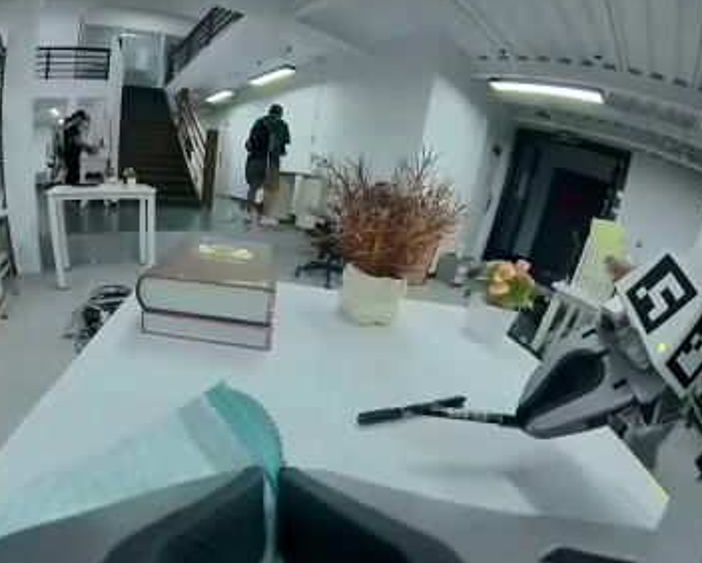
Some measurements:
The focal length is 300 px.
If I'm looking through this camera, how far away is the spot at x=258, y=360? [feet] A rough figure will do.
1
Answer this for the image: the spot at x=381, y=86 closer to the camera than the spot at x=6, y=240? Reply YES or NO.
NO
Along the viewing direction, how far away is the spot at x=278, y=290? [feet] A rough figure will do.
2
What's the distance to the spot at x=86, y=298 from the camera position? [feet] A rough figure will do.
5
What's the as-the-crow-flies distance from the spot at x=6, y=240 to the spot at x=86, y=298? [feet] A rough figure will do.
3
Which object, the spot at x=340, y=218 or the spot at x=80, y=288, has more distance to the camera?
spot at x=80, y=288
